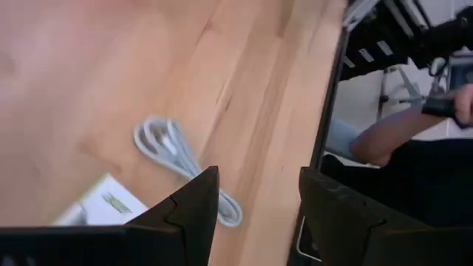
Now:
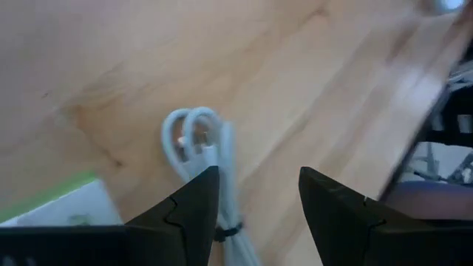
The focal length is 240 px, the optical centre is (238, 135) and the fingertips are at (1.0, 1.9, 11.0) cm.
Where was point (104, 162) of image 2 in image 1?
[110, 168]
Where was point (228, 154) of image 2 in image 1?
[177, 142]
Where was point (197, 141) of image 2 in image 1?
[157, 140]
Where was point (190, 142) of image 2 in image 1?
[154, 141]
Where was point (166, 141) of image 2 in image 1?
[140, 145]
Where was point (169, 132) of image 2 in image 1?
[139, 138]
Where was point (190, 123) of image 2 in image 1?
[148, 128]
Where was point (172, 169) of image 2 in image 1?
[151, 159]
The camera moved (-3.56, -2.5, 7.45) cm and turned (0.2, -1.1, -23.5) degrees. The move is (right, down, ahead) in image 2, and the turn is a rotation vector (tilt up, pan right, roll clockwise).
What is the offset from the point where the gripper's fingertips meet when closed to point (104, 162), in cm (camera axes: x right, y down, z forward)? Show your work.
Same point in image 1: (110, 168)
Lens distortion: small
With the camera's turn undone = (110, 168) rotated by (-0.2, 1.1, 23.5) degrees = (113, 116)
Parallax in y = 116 - 162 = -46 px
Pixels from centre = 116 - 135 = -19 px
Depth = (focal length * move down - pixels from centre * move ahead) / parallax = (240 * (-2.5) - (-19) * 7.45) / (-46) = (-600 - (-141.55)) / (-46) = -458.45 / (-46) = 10.0 cm
Right of the camera = (x - centre x) * depth / focal length = (104 - 238) * 10.0 / 240 = -5.6 cm
Down from the camera = (y - centre y) * depth / focal length = (162 - 135) * 10.0 / 240 = 1.1 cm
Offset = (right, down, depth) - fingertips = (-5.6, 1.1, 10.0) - (1.0, 1.9, 11.0) = (-6.6, -0.8, -1.0) cm
Between the fingers? no
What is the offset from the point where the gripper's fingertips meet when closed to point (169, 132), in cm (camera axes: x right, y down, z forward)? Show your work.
Same point in image 1: (139, 138)
Lens distortion: small
With the camera's turn undone = (139, 138) rotated by (-0.2, 1.1, 23.5) degrees = (151, 100)
Parallax in y = 100 - 132 = -32 px
Pixels from centre = 100 - 135 = -35 px
Depth = (focal length * move down - pixels from centre * move ahead) / parallax = (240 * (-2.5) - (-35) * 7.45) / (-32) = (-600 - (-260.75)) / (-32) = -339.25 / (-32) = 10.6 cm
Right of the camera = (x - centre x) * depth / focal length = (169 - 238) * 10.6 / 240 = -3.0 cm
Down from the camera = (y - centre y) * depth / focal length = (132 - 135) * 10.6 / 240 = -0.1 cm
Offset = (right, down, depth) - fingertips = (-3.0, -0.1, 10.6) - (1.0, 1.9, 11.0) = (-4.0, -2.0, -0.4) cm
Between the fingers? no
